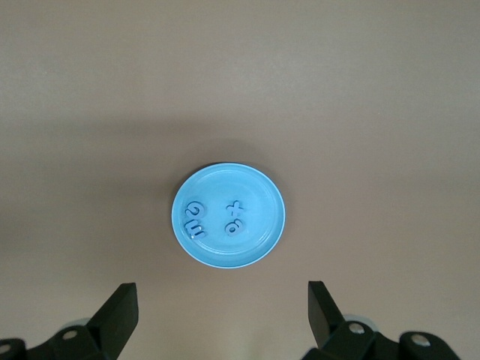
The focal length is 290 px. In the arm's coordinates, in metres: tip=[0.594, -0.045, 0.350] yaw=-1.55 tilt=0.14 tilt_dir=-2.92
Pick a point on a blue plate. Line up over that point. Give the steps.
Blue plate: pixel (229, 208)
Where the gripper would land: (227, 166)
Offset right in the image ≈ 0.001 m
Offset up in the image ≈ -0.078 m
Image right, in the arm's axes = (cos(yaw), sin(yaw)) = (cos(-1.55), sin(-1.55)) = (0.021, -1.000)
Image up, in the arm's axes = (-sin(yaw), cos(yaw)) = (1.000, 0.021)
Move = offset right × image right + offset up × image up = 0.001 × (0.021, -1.000) + (-0.078) × (1.000, 0.021) = (-0.078, -0.003) m
Target = tip + move = (0.594, -0.045) + (-0.078, -0.003) = (0.516, -0.048) m
Length of the move = √((-0.078)² + (-0.003)²) = 0.078 m
Already lined up (within 0.02 m)? 0.078 ≥ 0.02, so no
